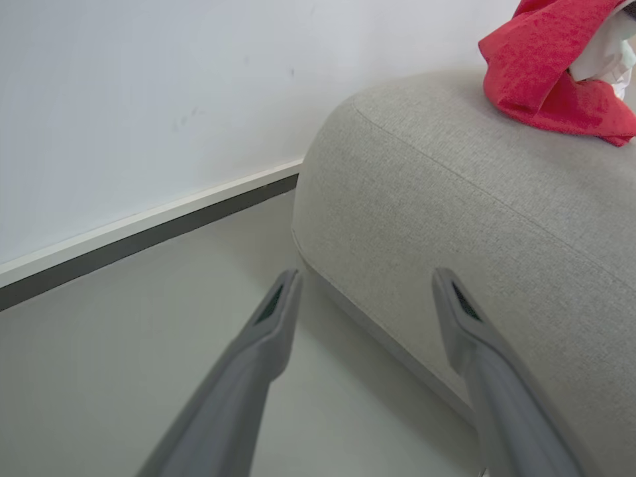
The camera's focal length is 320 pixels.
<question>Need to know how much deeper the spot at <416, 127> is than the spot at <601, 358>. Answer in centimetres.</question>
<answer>Looks like 9.5 centimeters.</answer>
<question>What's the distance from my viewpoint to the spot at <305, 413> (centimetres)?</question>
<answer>The spot at <305, 413> sits about 42.4 centimeters away.</answer>
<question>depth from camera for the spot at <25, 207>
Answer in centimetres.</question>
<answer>Maybe 42.8 centimeters.</answer>
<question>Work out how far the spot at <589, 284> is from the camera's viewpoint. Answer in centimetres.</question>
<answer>Looks like 23.5 centimeters.</answer>
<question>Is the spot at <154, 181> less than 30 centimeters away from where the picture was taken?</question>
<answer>no</answer>
